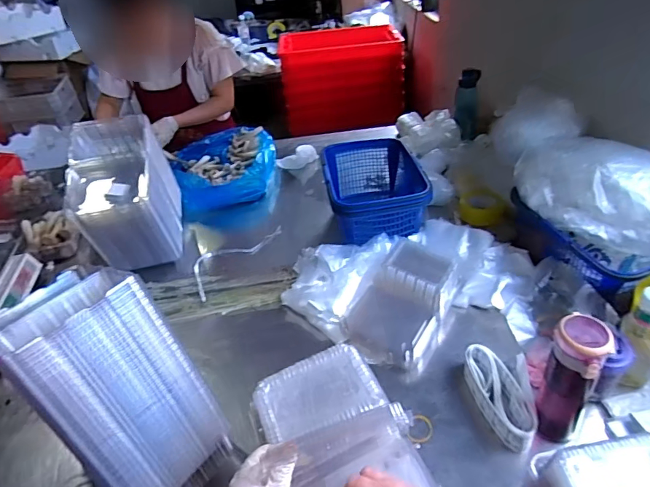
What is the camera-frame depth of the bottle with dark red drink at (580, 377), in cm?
66.9
